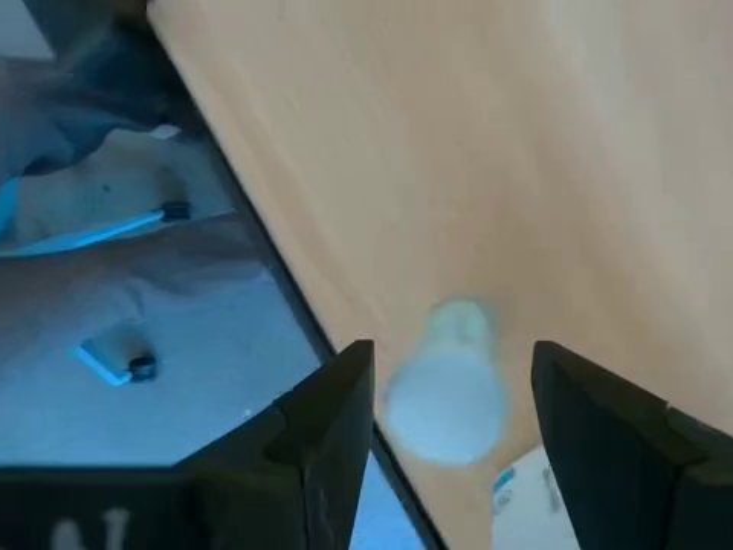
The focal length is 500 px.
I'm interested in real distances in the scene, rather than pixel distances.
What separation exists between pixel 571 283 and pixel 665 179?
4.2 centimetres

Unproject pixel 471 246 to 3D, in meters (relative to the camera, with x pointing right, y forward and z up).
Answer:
(0.035, 0.162, 0.009)

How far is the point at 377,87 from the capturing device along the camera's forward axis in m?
0.160

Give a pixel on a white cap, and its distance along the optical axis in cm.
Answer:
(448,388), 10.5 cm

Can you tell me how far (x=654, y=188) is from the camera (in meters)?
0.144

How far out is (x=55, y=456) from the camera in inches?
49.98

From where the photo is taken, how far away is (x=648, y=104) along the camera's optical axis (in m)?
0.140

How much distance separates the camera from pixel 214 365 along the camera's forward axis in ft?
3.662

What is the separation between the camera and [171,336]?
1.124 m

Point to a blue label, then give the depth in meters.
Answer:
(527, 489), 0.156 meters

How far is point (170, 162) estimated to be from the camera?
0.994m

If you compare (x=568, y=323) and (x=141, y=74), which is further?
(x=141, y=74)

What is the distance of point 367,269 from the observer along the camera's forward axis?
6.79 inches

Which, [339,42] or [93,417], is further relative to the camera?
[93,417]

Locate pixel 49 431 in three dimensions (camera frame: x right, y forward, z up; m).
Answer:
(-0.752, 1.259, -0.374)

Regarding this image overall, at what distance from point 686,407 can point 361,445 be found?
0.415 feet

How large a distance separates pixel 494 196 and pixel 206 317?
3.329ft
